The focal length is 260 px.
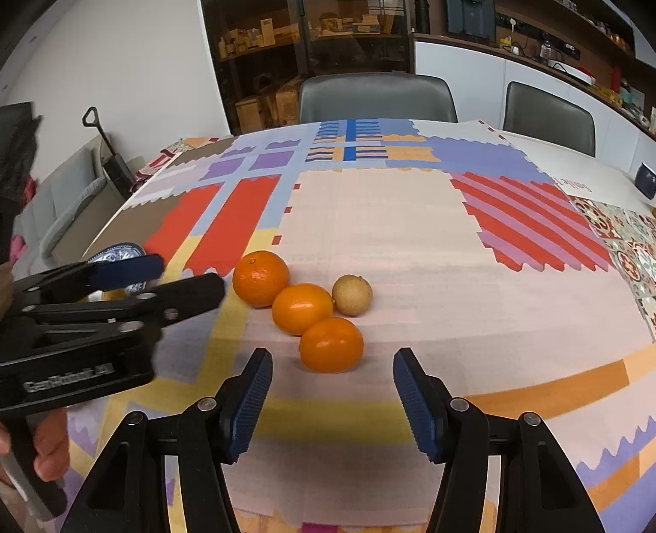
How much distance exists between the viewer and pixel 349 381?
0.141 meters

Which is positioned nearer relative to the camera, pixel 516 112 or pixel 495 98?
pixel 516 112

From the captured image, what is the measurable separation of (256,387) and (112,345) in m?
0.056

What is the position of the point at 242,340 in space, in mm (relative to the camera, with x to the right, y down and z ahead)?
(-58, 49, 167)

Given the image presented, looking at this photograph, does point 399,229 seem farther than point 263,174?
No

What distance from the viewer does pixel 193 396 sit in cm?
13.9

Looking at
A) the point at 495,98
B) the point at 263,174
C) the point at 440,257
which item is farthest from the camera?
the point at 495,98

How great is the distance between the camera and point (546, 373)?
4.65 inches

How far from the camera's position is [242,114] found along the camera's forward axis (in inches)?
43.00

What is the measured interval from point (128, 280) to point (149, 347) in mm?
102

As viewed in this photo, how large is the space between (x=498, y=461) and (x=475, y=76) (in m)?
1.178

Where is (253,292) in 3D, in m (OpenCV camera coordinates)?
(-0.049, 0.017, 0.169)

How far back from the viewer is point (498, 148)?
37.0 centimetres

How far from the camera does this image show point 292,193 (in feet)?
0.969

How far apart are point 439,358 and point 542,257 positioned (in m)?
0.154

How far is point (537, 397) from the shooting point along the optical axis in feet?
0.358

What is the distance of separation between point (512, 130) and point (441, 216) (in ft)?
2.144

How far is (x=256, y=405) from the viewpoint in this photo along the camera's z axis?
0.286 ft

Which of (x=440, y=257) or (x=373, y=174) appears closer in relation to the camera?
(x=440, y=257)

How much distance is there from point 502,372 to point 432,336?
0.053 meters

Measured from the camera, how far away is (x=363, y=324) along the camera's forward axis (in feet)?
0.546

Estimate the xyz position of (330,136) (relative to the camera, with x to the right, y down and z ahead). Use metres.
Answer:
(0.003, -0.230, 0.430)

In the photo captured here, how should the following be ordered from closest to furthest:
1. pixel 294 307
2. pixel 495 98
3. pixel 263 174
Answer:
1. pixel 294 307
2. pixel 263 174
3. pixel 495 98
